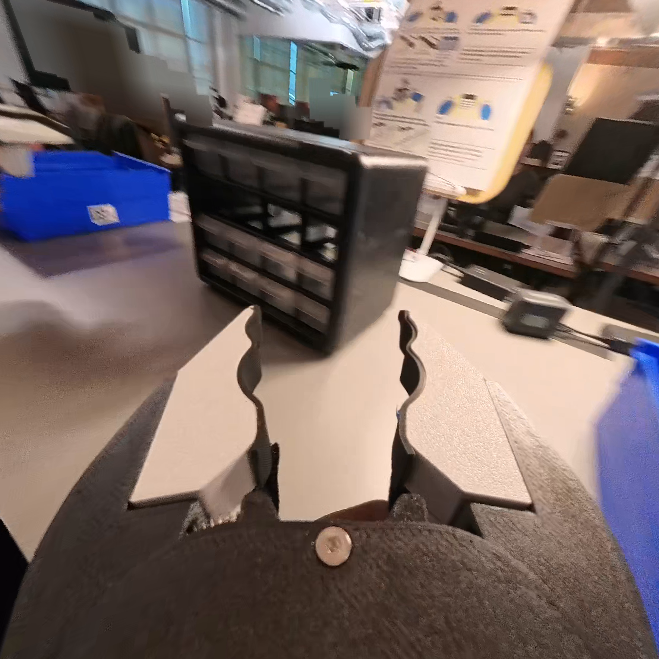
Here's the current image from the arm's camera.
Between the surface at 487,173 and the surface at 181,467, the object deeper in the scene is the surface at 487,173.
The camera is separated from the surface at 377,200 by 0.292 meters.
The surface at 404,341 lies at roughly 0.124 meters from the camera.
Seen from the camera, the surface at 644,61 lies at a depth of 4.666 meters.
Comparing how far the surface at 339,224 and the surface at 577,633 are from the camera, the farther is the surface at 339,224.
